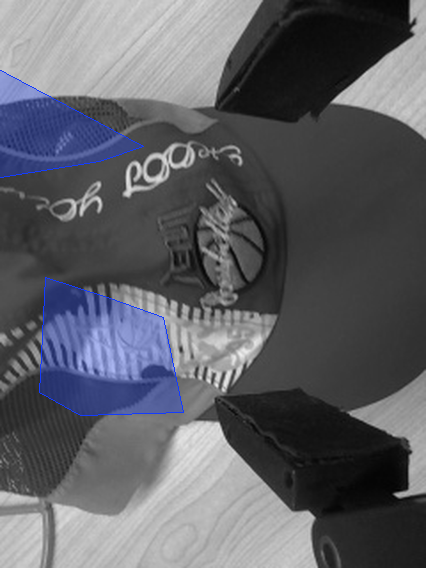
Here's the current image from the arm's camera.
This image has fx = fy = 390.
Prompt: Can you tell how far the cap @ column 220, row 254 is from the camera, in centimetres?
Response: Roughly 12.7 cm from the viewpoint.

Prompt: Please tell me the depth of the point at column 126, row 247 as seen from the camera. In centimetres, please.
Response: I'd say 12.5 cm.

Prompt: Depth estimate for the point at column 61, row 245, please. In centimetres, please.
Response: About 13.1 cm.

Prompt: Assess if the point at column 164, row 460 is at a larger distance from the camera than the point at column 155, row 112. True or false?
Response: true

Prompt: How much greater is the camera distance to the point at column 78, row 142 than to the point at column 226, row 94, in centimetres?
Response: 6.8 cm more distance.

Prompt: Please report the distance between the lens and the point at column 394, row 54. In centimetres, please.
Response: Depth: 17.8 cm.

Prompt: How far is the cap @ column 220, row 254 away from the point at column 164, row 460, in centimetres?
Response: Around 12.6 cm.

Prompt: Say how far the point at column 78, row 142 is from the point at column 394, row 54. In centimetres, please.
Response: Somewhere around 14.9 cm.

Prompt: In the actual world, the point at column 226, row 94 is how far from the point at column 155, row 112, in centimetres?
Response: Roughly 9.0 cm.

